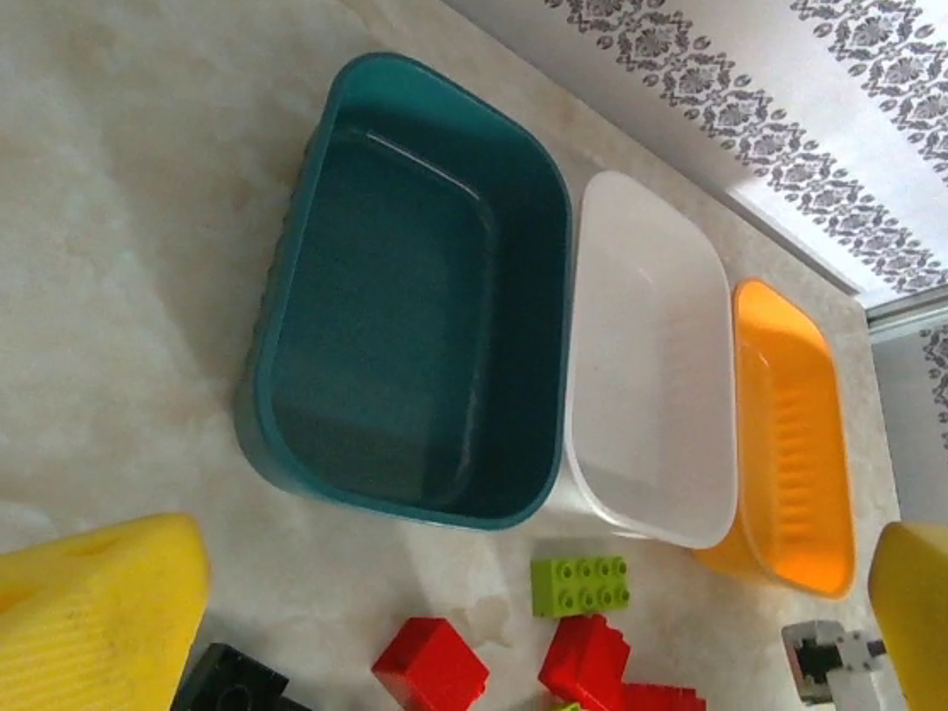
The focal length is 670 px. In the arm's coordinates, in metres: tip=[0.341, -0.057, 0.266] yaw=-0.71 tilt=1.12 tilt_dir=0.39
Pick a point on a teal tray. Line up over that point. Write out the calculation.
Teal tray: at (402, 386)
Spot straight below the gripper: (102, 611)
Offset right in the image ~ 0.118 m
Offset up in the image ~ 0.121 m
Image right, in the arm's axes = (cos(yaw), sin(yaw)) = (cos(-0.71), sin(-0.71)) = (0.758, -0.652)
Image up, in the arm's axes = (-sin(yaw), cos(yaw)) = (0.652, 0.758)
Move = offset right * image right + offset up * image up = 0.118 * (0.758, -0.652) + 0.121 * (0.652, 0.758) = (0.168, 0.015) m
Goal = tip + move = (0.341, -0.057) + (0.168, 0.015) = (0.509, -0.042) m
Length of the move = sqrt(0.168**2 + 0.015**2) = 0.169 m
Lined up already (within 0.02 m)? 0.169 >= 0.02, so no
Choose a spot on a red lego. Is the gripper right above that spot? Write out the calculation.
Red lego: at (429, 669)
Spot straight below the gripper: (102, 611)
Offset right in the image ~ 0.133 m
Offset up in the image ~ -0.020 m
Image right, in the arm's axes = (cos(yaw), sin(yaw)) = (cos(-0.71), sin(-0.71)) = (0.758, -0.652)
Image up, in the arm's axes = (-sin(yaw), cos(yaw)) = (0.652, 0.758)
Move = offset right * image right + offset up * image up = 0.133 * (0.758, -0.652) + (-0.020) * (0.652, 0.758) = (0.088, -0.102) m
Goal = tip + move = (0.341, -0.057) + (0.088, -0.102) = (0.429, -0.159) m
Length of the move = sqrt(0.088**2 + (-0.102)**2) = 0.135 m
Lined up (within 0.02 m)? 0.135 >= 0.02, so no
